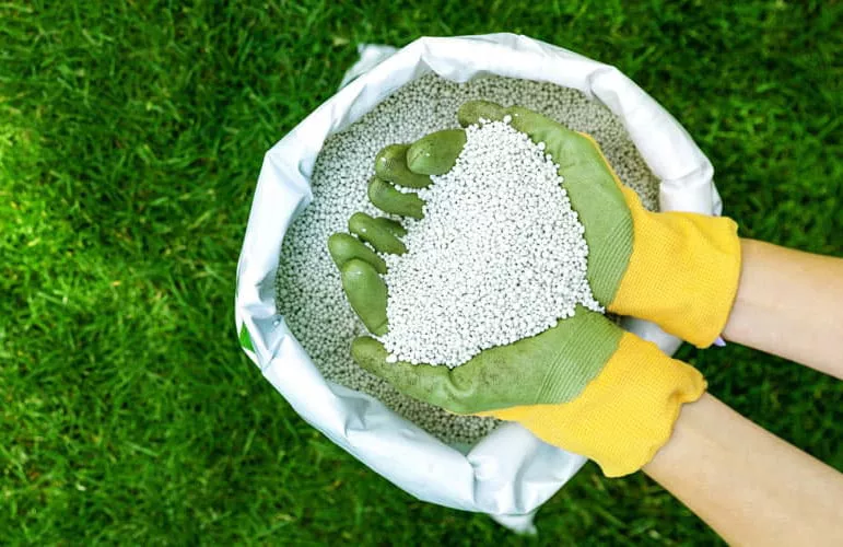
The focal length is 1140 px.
**Question:** What's the spatial distance between the surface at (x=465, y=367) and the white plastic bag at pixel (x=358, y=415)? No need to be exact.
**Answer:** Somewhere around 9 centimeters.

**Question:** What's the distance between the surface at (x=463, y=303) and the surface at (x=36, y=446)? No need to be exact.
**Answer:** Somewhere around 42 centimeters.

**Question:** Verify: the surface at (x=36, y=446) has smaller depth from the camera than the surface at (x=818, y=281). (yes/no)
**Answer:** No

**Question:** What's the camera's distance to the white plastic bag at pixel (x=358, y=415)? No need to be exact.
**Answer:** Approximately 86 centimeters.

**Question:** Tell me the distance from the viewpoint to the surface at (x=465, y=367). No need to be exact.
**Answer:** I'd say 83 centimeters.

**Question:** Can you tell how far the surface at (x=463, y=303) is from the camera? No need to be exact.
**Answer:** Its depth is about 83 centimeters.

